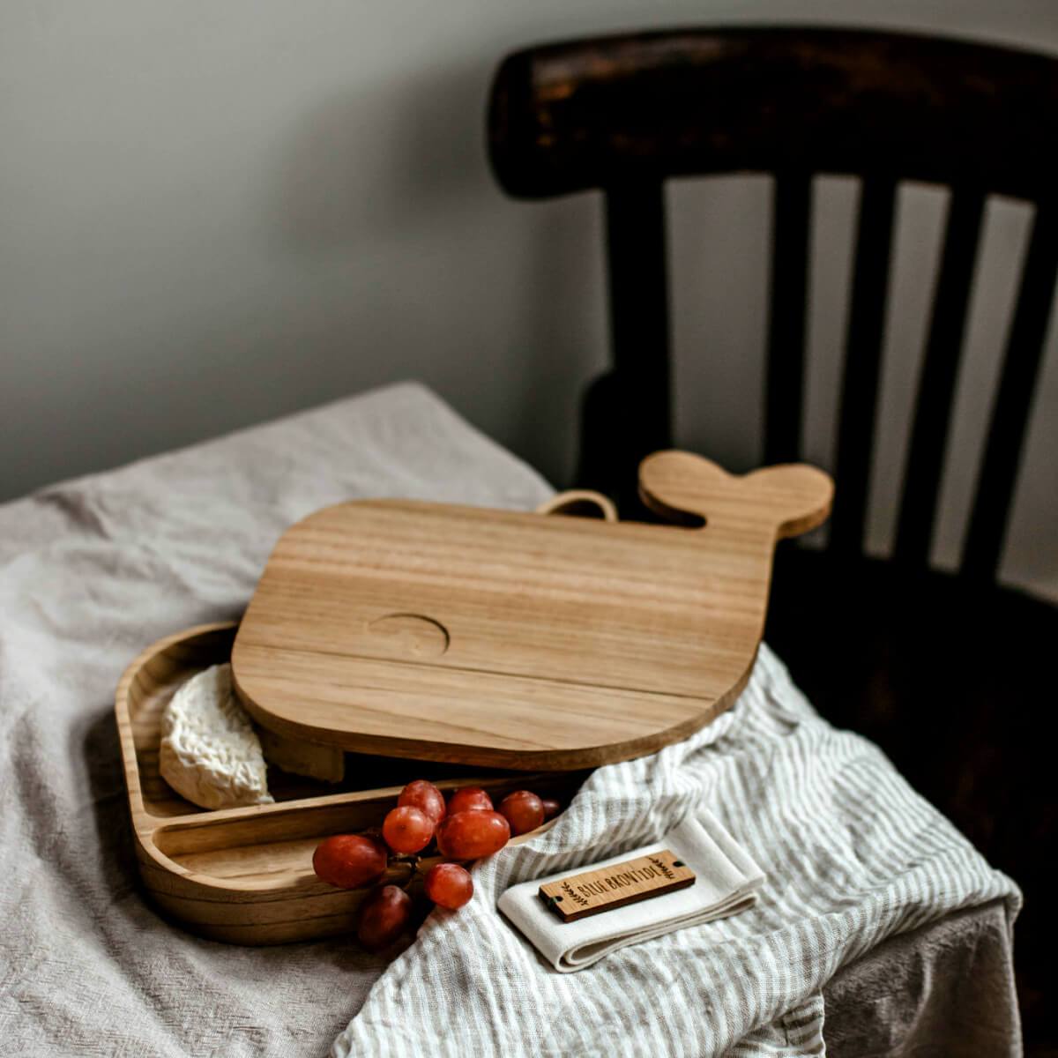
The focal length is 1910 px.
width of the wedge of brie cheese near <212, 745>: 49 mm
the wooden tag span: 51 mm
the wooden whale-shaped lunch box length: 290 mm
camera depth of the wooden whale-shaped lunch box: 715 mm
